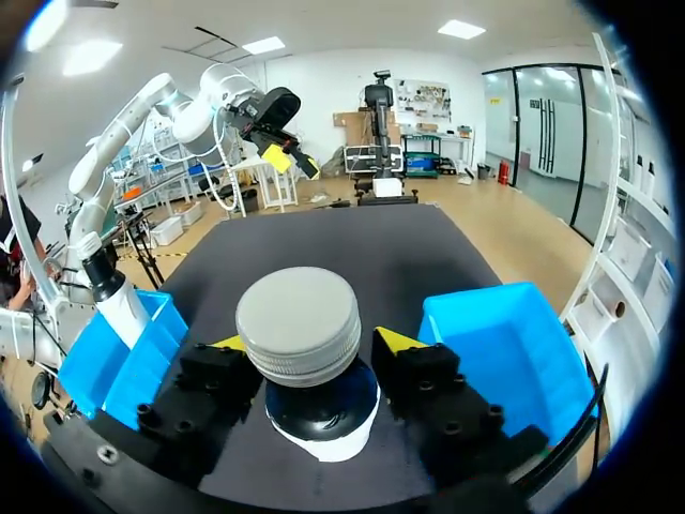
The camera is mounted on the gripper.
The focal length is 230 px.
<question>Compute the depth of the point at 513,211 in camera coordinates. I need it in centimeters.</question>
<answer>218.0</answer>
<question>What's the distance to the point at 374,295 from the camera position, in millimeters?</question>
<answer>342</answer>
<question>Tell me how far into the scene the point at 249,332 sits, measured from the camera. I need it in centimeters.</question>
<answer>6.7</answer>
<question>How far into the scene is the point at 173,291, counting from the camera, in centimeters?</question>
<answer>37.9</answer>
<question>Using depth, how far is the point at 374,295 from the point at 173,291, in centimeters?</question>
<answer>39.0</answer>
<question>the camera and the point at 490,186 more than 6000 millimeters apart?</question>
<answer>no</answer>
